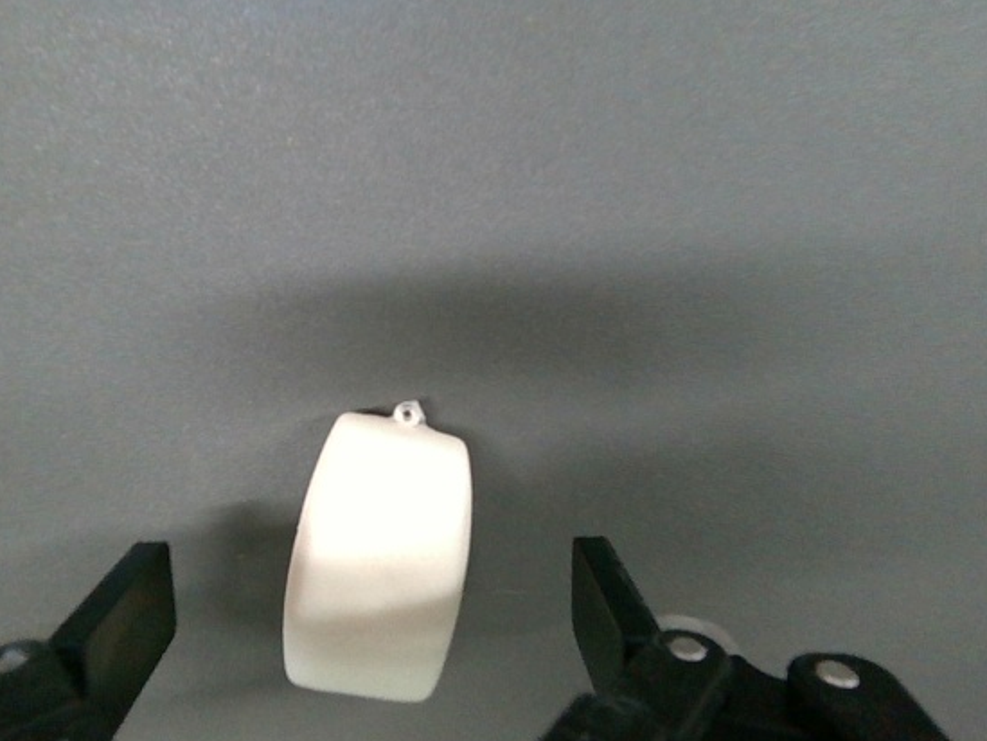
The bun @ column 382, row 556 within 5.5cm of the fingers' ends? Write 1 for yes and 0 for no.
1
